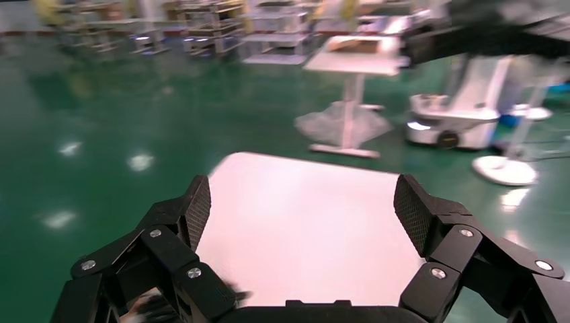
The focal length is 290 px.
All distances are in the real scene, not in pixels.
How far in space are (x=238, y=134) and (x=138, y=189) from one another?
0.870 metres

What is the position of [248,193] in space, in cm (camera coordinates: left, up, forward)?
(9.9, -7.5, 77.4)

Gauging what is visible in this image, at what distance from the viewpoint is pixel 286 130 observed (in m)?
2.405

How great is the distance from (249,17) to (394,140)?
291.1 centimetres

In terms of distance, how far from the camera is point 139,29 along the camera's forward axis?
14.221ft

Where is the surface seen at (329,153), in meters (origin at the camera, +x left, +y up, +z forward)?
(-0.297, 0.076, 1.985)

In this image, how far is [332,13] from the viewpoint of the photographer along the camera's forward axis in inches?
137.68

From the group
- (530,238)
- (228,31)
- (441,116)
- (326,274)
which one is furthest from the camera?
(228,31)

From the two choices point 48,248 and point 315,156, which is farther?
point 315,156

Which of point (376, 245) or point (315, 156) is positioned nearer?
point (376, 245)

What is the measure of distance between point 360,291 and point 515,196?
4.749 ft

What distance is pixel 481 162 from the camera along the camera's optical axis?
5.456ft

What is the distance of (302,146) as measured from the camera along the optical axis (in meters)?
2.199

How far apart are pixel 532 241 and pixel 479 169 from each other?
1.603 feet

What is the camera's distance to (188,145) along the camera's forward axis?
7.422ft

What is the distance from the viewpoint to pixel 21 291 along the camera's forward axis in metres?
1.262

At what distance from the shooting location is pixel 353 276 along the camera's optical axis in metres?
0.566

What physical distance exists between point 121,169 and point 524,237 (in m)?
2.335

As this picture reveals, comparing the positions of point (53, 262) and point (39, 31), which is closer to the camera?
point (53, 262)

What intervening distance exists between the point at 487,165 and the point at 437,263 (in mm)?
1890

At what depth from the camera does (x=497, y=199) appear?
1501mm

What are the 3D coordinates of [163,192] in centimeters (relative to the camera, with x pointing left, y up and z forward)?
(75.8, -17.2, 180.2)

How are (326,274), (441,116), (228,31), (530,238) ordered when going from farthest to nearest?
(228,31), (441,116), (530,238), (326,274)
